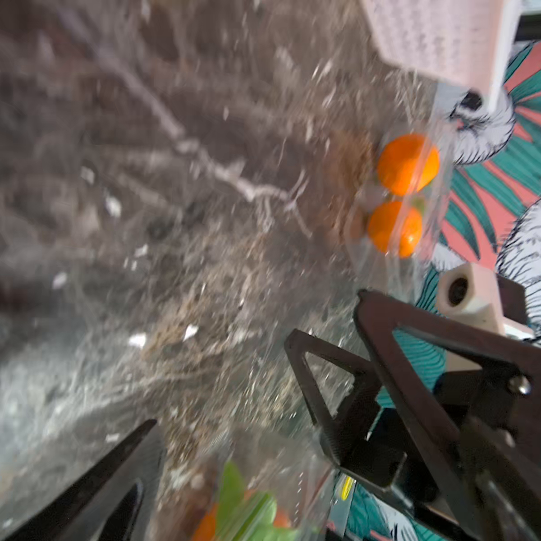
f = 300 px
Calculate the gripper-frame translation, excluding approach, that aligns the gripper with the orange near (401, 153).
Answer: 9.6 centimetres to the right, 4.2 centimetres up
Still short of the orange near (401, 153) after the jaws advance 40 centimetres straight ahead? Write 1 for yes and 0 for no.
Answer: 0
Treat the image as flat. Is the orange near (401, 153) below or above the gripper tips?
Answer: above
